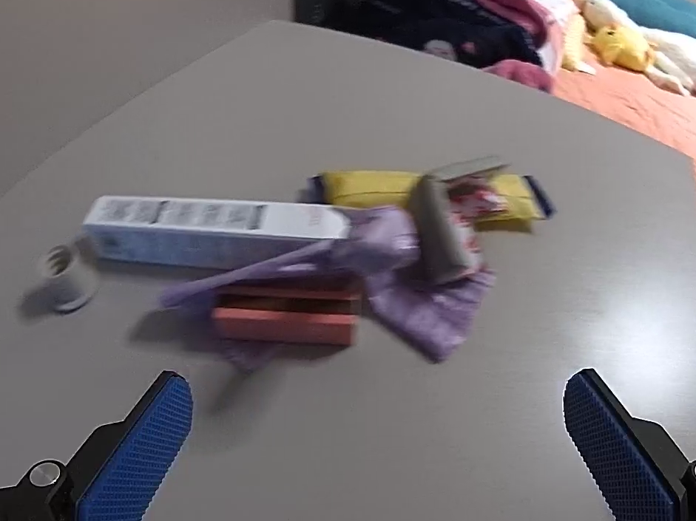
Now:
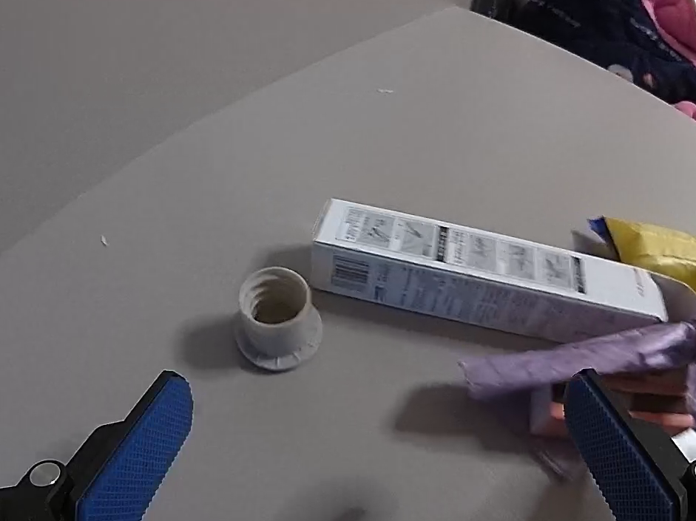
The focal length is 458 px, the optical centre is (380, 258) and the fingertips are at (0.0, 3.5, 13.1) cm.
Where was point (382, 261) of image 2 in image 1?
[122, 229]
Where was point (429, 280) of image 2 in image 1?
[151, 238]
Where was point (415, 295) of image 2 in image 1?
[149, 251]
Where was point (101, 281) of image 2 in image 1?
out of view
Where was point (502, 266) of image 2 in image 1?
[196, 219]
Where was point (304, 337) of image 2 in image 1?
[81, 288]
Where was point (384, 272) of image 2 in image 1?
[127, 237]
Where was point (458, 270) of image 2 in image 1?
[164, 227]
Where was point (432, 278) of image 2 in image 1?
[152, 236]
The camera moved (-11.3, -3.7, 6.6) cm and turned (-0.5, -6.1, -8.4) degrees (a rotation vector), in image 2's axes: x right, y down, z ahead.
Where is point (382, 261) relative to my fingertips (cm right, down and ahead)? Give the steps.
In image 1: (122, 229)
Lens distortion: too large to triangulate
Depth ≈ 16.4 cm
Right of the camera = (x − centre x) × depth / focal length = (382 − 380) × 16.4 / 458 = 0.1 cm
Down from the camera = (y − centre y) × depth / focal length = (261 − 258) × 16.4 / 458 = 0.1 cm
Offset = (right, down, depth) − fingertips = (0.1, 0.1, 16.4) − (0.0, 3.5, 13.1) = (0.1, -3.4, 3.3) cm
Would closing now pinch that exact spot? no
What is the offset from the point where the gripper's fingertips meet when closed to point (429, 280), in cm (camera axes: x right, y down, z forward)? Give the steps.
In image 1: (151, 238)
Lens distortion: too large to triangulate
Depth ≈ 16.6 cm
Right of the camera = (x − centre x) × depth / focal length = (429 − 380) × 16.6 / 458 = 1.8 cm
Down from the camera = (y − centre y) × depth / focal length = (280 − 258) × 16.6 / 458 = 0.8 cm
Offset = (right, down, depth) − fingertips = (1.8, 0.8, 16.6) − (0.0, 3.5, 13.1) = (1.8, -2.7, 3.5) cm
Would closing now pinch that exact spot? no
